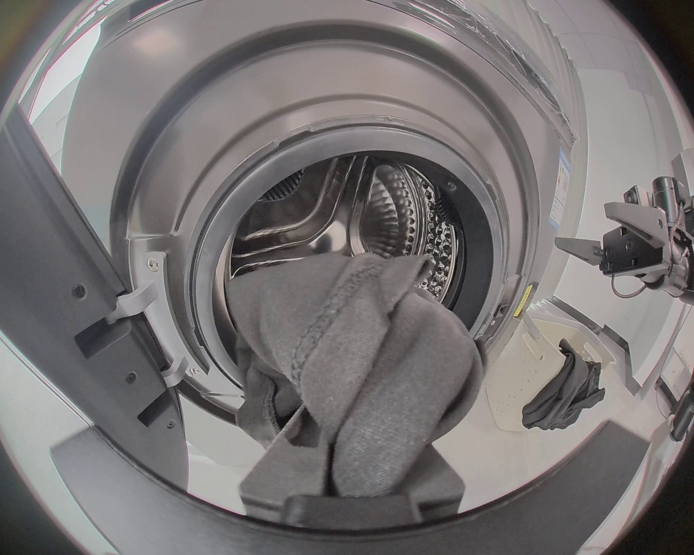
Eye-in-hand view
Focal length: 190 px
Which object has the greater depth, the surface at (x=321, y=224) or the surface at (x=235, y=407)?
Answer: surface at (x=321, y=224)
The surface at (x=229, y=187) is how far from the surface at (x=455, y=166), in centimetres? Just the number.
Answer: 15.6
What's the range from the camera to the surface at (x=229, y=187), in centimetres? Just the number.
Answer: 9.3
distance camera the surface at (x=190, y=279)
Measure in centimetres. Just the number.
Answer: 10.9
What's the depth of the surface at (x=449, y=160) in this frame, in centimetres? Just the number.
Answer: 11.5
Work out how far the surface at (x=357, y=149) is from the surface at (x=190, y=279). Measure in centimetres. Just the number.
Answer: 14.2
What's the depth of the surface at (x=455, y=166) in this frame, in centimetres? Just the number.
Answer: 11.7
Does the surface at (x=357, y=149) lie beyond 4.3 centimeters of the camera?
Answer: Yes
